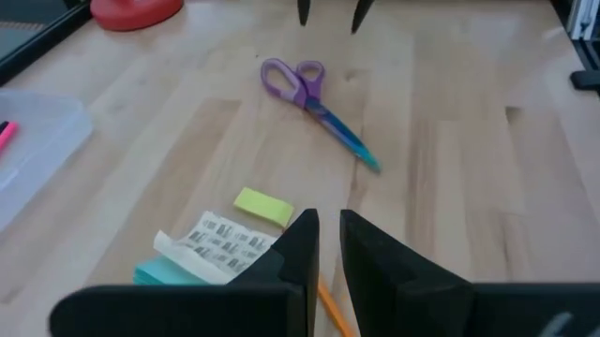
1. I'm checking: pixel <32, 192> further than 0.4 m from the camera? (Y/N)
N
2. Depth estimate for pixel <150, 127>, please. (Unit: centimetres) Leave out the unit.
33.5
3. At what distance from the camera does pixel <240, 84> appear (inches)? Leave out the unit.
14.6
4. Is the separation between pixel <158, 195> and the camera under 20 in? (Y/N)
Y
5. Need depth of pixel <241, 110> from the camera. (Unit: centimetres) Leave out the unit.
34.0
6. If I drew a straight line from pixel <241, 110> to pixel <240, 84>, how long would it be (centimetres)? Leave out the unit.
4.9
